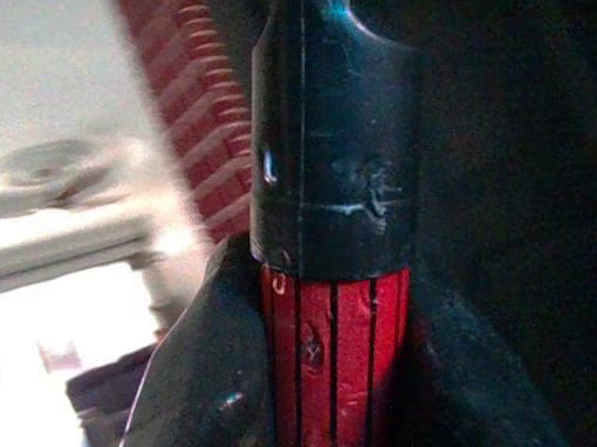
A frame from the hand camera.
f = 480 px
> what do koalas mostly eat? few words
Eucalyptus leaves
> How far back from the lens is the black cap near x=334, y=118?
5.7 centimeters
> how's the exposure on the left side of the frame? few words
Very bright, partly blown out
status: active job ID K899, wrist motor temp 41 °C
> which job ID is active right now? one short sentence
The active job ID is K899.
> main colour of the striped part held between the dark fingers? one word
Red
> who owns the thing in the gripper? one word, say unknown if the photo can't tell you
Unknown
